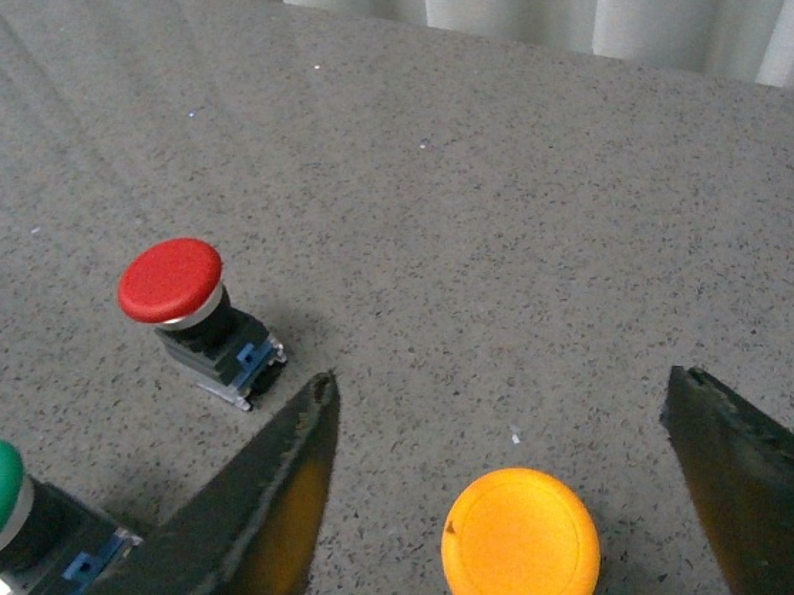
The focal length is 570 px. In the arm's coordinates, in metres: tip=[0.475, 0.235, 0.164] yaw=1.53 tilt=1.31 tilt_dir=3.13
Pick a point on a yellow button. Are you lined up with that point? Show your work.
Yellow button: pixel (520, 534)
Spot straight below the gripper: (497, 515)
Error right in the picture: about 0.005 m
Error up in the picture: about -0.005 m
Picture right, in the arm's axes = (cos(yaw), sin(yaw)) = (cos(1.53), sin(1.53)) = (0.041, 0.999)
Picture up, in the arm's axes = (-sin(yaw), cos(yaw)) = (-0.999, 0.041)
Move = error right * picture right + error up * picture up = 0.005 * (0.041, 0.999) + (-0.005) * (-0.999, 0.041) = (0.005, 0.005) m
New position = tip + move = (0.475, 0.235) + (0.005, 0.005) = (0.480, 0.240) m
Length of the move = sqrt(0.005^2 + 0.005^2) = 0.007 m
Lined up (within 0.02 m)? 0.007 < 0.02, so yes
